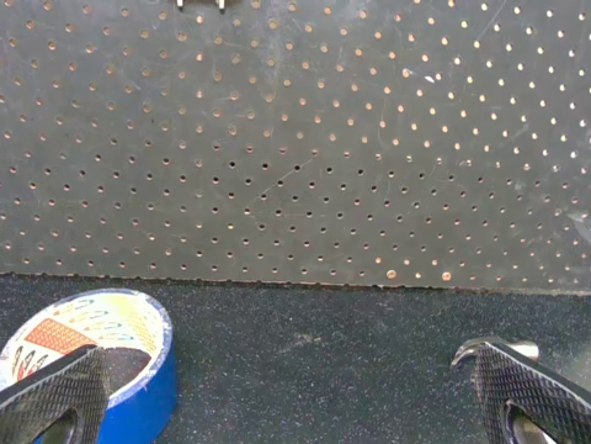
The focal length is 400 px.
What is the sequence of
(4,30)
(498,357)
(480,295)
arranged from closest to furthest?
(498,357) → (4,30) → (480,295)

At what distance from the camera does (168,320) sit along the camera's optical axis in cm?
23.7

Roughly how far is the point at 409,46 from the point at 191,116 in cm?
16.9

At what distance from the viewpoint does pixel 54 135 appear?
0.30 meters

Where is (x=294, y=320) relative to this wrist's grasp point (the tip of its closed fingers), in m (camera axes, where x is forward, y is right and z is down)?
(0.221, 0.000, 0.046)

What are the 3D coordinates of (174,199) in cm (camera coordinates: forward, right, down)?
(32.2, -9.7, -1.8)

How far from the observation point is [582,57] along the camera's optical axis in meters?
0.31

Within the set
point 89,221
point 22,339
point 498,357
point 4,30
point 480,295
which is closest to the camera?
point 498,357

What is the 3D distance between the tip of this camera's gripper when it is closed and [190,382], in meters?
0.19

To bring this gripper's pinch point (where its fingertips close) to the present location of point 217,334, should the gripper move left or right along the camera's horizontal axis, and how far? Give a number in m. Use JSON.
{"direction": "left", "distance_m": 0.058}

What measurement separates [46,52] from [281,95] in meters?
0.17

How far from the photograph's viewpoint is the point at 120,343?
0.28 meters

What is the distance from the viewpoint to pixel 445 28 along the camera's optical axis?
0.29 m

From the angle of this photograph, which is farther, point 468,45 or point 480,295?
point 480,295

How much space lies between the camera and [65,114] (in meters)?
0.29

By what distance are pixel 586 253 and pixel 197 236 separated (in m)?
0.35

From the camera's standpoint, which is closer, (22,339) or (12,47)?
(22,339)

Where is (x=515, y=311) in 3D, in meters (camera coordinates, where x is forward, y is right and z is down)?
(0.353, 0.193, 0.078)

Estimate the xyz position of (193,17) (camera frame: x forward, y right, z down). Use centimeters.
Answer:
(27.9, -7.0, -14.1)

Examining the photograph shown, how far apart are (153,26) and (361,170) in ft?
0.60

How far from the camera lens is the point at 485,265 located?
36.3 cm

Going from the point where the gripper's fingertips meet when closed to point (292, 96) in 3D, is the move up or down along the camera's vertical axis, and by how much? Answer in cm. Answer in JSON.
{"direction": "up", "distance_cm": 12.4}

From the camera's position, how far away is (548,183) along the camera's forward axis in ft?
1.12

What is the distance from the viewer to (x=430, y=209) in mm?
340

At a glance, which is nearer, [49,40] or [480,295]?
[49,40]

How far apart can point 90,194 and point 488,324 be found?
340 mm

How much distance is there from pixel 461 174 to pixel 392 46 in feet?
0.38
